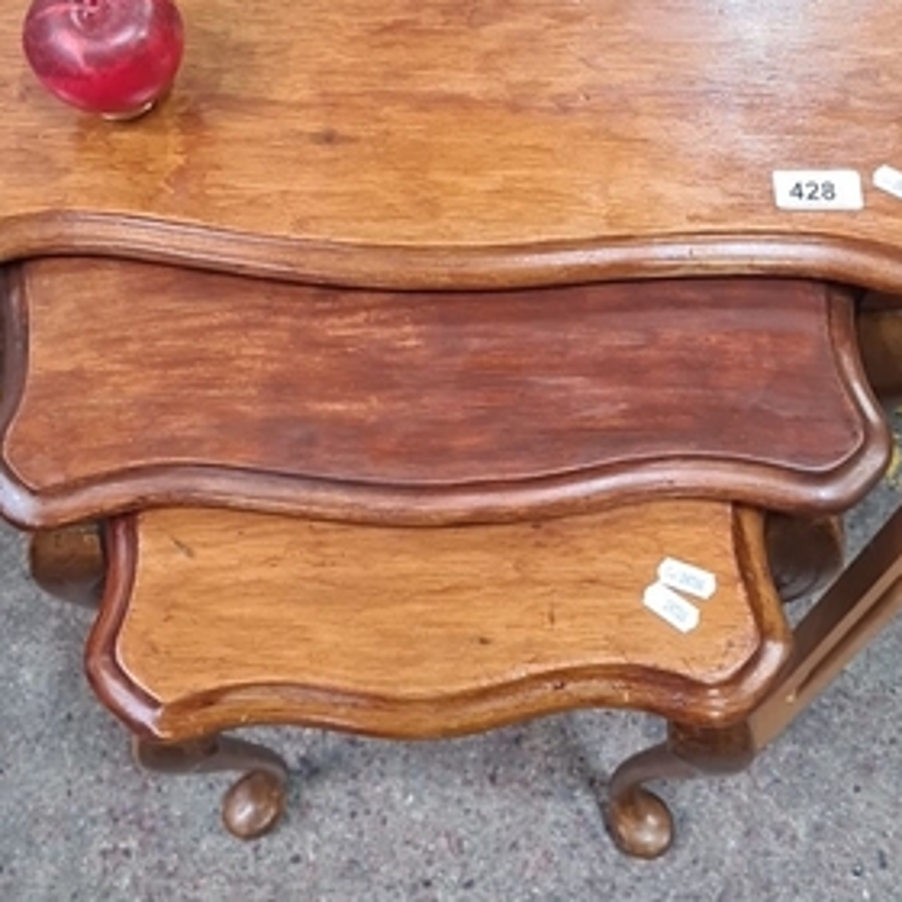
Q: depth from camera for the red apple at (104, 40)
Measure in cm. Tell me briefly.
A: The red apple at (104, 40) sits 99.9 cm from the camera.
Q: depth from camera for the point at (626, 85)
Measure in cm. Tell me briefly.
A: The point at (626, 85) sits 105.5 cm from the camera.
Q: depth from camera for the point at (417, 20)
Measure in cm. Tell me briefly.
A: The point at (417, 20) sits 107.5 cm from the camera.
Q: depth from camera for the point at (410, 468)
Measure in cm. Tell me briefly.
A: The point at (410, 468) sits 99.7 cm from the camera.
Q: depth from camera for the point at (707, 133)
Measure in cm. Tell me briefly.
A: The point at (707, 133) sits 104.3 cm from the camera.
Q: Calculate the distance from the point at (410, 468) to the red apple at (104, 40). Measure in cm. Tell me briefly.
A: The 3D distance between the point at (410, 468) and the red apple at (104, 40) comes to 24.6 cm.
